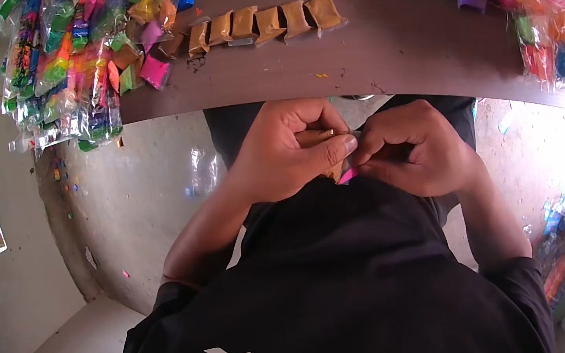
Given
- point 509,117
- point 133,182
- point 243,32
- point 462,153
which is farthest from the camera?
point 133,182

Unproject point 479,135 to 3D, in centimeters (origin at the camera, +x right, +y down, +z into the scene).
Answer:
(89.5, -17.8, 81.5)

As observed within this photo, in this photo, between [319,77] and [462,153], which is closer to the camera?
[462,153]

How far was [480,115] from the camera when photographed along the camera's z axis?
792 mm

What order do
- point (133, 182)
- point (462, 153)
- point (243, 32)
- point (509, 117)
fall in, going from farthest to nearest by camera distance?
point (133, 182)
point (509, 117)
point (243, 32)
point (462, 153)

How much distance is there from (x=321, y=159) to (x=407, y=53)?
255 millimetres

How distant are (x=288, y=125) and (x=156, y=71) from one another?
361 mm

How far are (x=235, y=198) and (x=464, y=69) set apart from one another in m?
0.391

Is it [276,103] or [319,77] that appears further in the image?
[319,77]

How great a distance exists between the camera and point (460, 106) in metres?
0.357

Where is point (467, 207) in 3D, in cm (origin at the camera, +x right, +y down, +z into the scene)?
(23.4, 4.4, 23.8)

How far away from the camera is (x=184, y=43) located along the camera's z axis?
38.2 centimetres

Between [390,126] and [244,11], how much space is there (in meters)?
0.300

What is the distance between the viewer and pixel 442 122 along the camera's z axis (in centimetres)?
17.2

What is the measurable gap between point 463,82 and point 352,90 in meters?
0.194

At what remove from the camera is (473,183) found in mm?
190

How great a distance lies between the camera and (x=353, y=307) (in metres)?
0.182

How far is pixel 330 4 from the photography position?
285 millimetres

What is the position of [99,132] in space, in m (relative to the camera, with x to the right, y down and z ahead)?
(-0.426, -0.093, 0.429)

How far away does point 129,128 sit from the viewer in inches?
51.46

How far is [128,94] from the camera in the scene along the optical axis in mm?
440

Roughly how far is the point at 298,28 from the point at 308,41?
0.027 metres
